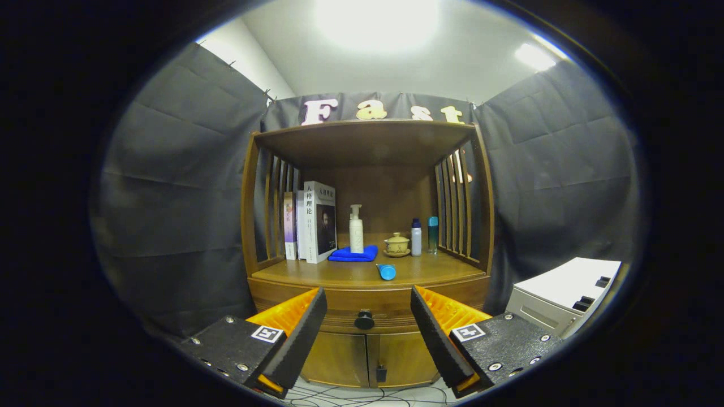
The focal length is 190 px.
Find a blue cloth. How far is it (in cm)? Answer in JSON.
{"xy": [343, 255], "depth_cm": 53.7}
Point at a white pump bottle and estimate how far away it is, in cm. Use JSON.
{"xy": [355, 222], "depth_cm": 58.9}
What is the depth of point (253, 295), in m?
0.324
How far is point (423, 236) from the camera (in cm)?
66.9
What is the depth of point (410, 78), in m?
1.670
